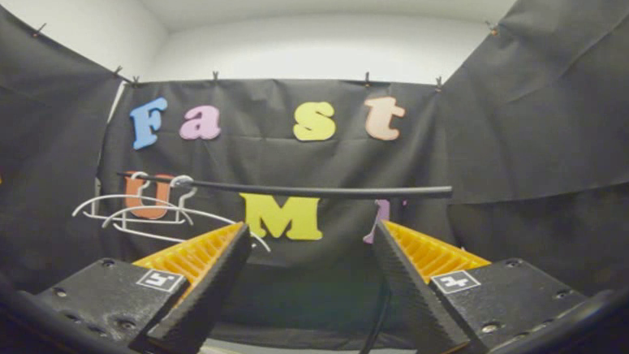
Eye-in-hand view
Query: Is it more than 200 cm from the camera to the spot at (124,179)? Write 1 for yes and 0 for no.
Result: 0
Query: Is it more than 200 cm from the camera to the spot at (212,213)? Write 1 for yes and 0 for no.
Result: 0
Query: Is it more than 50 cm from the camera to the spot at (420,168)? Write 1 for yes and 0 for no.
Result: 1
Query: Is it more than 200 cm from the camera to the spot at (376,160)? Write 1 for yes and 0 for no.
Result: 0
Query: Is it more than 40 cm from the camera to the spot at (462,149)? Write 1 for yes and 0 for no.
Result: 1
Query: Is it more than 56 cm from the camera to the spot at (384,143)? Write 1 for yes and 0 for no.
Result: 1
